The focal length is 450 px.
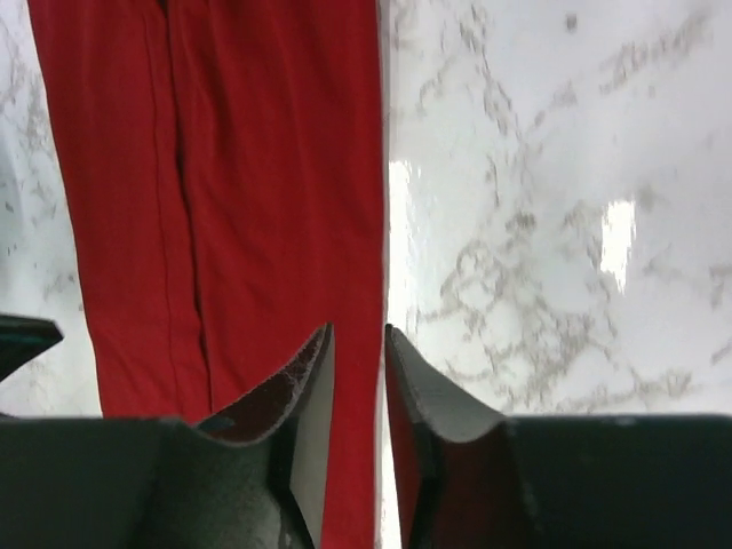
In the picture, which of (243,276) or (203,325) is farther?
(203,325)

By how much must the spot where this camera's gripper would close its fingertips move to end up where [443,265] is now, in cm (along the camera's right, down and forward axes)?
(4.2, -2.6, 7.6)

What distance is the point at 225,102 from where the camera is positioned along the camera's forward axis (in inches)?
9.64

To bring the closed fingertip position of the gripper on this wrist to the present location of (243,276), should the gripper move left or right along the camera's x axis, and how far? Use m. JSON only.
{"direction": "left", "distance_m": 0.071}

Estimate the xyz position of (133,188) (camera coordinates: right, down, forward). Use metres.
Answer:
(-0.150, -0.057, 0.290)

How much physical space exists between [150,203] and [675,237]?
28.7 centimetres

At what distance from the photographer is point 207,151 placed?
257 mm

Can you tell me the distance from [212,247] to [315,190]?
81 millimetres

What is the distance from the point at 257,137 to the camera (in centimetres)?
24.2

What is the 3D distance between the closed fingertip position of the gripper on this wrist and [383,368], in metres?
0.11

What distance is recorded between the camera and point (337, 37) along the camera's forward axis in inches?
8.27

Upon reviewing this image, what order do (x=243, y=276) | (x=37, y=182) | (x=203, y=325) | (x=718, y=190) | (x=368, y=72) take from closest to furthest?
(x=718, y=190) < (x=368, y=72) < (x=243, y=276) < (x=203, y=325) < (x=37, y=182)

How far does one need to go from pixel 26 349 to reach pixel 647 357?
354mm

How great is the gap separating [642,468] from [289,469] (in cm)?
5.6

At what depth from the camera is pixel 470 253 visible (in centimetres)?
21.7

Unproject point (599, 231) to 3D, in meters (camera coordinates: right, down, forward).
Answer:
(0.102, -0.019, 0.192)

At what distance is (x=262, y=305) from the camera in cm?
27.0

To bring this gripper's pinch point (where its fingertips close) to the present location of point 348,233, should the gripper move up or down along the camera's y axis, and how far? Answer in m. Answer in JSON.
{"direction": "up", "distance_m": 0.043}

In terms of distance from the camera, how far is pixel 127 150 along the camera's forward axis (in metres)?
0.28

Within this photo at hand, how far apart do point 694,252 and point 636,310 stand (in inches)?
1.27

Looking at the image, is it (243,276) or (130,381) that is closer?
(243,276)

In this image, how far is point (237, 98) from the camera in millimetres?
240

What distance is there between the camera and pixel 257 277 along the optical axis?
0.27 m

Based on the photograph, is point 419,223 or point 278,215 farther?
point 278,215

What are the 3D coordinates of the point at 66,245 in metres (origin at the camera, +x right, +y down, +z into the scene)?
(-0.231, -0.024, 0.344)

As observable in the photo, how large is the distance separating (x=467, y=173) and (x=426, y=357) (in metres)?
0.10

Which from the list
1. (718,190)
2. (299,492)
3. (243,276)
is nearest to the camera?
(299,492)
